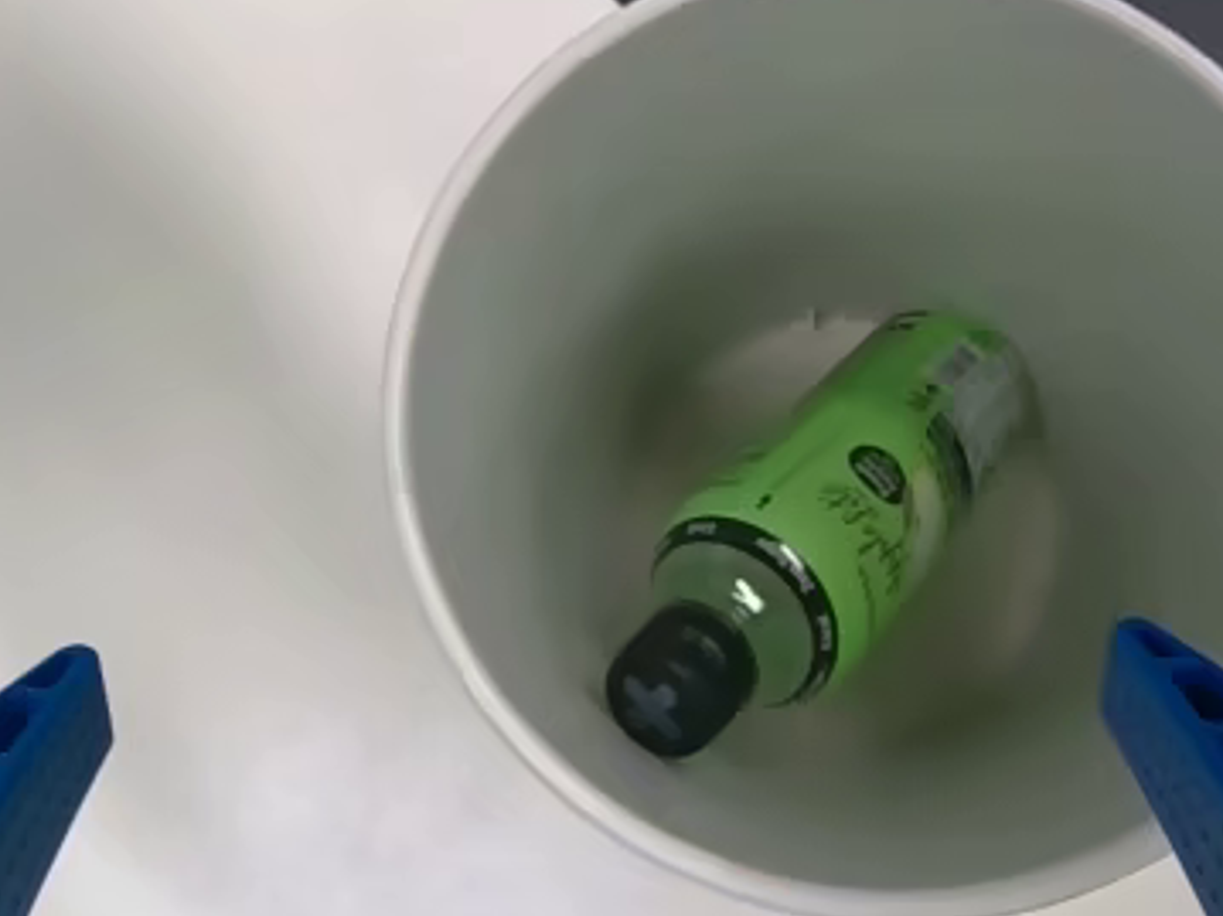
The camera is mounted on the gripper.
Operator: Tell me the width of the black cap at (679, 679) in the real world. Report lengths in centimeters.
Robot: Around 3.4 cm across.
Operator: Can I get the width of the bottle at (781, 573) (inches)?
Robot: Just about 2.3 in.
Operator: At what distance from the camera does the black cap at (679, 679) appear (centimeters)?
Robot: Maybe 31.1 cm.
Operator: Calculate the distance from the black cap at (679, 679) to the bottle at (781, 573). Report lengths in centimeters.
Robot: Just about 3.9 cm.
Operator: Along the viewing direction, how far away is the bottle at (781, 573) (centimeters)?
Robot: 33.1 cm, roughly.
